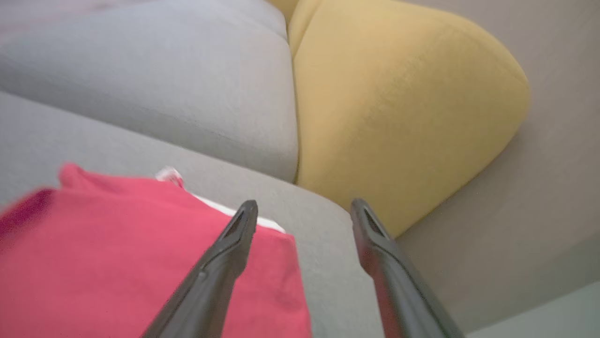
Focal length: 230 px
1. farther from camera: the surface at (498, 111) or the surface at (191, 62)?
surface at (191, 62)
2. Please report the distance between the lens and the surface at (106, 60). Measure in centimeters. Leave out the unit.
41.3
3. How far does the camera sit from the surface at (59, 148) (centimeters)? Leave out the unit.
23.6
4. Depth reading at the surface at (406, 75) (centimeters)? Leave out the unit.
35.5
5. What's the camera's distance to the surface at (218, 125) (centimeters)? Leave out the unit.
44.7
6. Say the depth of the surface at (365, 97). Measure in centimeters. Leave out the unit.
40.4
7. Quick check: how far is the surface at (365, 97) from the surface at (218, 125) (centimeters)? Leave out the unit.
27.8
